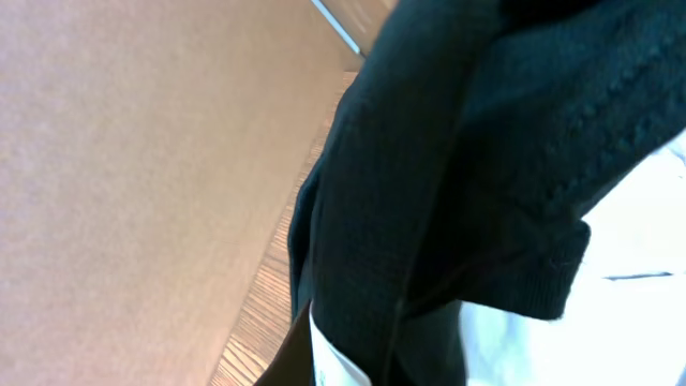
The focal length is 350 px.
**Question:** Could you check which is nearer to the camera, the point at (x=234, y=344) or the point at (x=56, y=320)?
**Answer:** The point at (x=56, y=320)

**Question:** Guess how far the point at (x=254, y=321) is from the lens.
**Answer:** Around 41.5 centimeters

**Question:** Kindly provide the distance between the point at (x=254, y=321) and the point at (x=127, y=266).
**Answer:** Around 16.9 centimeters

**Question:** Find the depth of the point at (x=20, y=144).
**Answer:** Around 21.9 centimeters

**Question:** How far back from the lens is the point at (x=127, y=266)?
**Answer:** Around 29.5 centimeters

**Question:** need distance the point at (x=56, y=320) to the point at (x=250, y=103)
**Answer:** Around 24.1 centimeters

**Question:** For this image, determine the depth of the point at (x=250, y=103).
**Answer:** Around 34.6 centimeters

